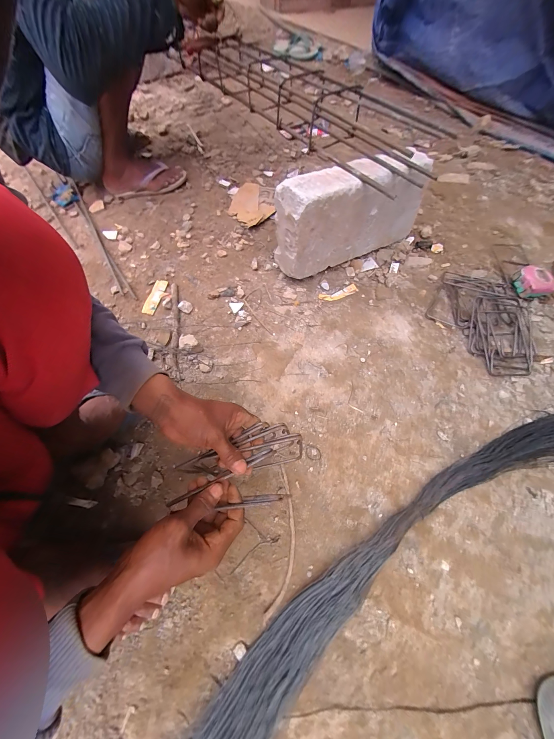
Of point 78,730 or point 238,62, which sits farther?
point 238,62

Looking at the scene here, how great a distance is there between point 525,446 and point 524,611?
24.2 cm

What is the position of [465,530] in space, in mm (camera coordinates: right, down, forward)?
(304, 259, 410)

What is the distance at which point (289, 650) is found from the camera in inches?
13.14

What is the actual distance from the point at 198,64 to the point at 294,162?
46.6 cm

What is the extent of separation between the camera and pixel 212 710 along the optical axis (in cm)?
32.0

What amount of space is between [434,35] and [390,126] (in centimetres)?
66.0

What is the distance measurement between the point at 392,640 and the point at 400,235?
35.23 inches

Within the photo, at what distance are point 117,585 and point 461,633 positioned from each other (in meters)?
0.456

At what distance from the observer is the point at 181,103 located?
1425mm

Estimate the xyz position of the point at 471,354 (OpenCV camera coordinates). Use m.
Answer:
(0.442, -0.033, 0.579)

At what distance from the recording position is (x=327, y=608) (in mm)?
351

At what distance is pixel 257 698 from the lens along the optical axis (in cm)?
31.6

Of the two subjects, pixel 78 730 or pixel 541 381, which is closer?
pixel 78 730

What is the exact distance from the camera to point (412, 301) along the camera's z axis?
66.4 cm

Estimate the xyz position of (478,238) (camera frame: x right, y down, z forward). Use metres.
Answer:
(0.616, -0.401, 0.779)

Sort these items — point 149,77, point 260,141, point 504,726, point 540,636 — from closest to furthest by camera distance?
point 504,726 < point 540,636 < point 260,141 < point 149,77

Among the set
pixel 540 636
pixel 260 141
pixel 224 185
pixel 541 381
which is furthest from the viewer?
pixel 260 141

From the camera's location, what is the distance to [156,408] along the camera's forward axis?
1.049ft

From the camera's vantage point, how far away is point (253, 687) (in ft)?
1.061

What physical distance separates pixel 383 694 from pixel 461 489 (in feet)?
0.968

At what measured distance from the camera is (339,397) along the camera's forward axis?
20.85 inches
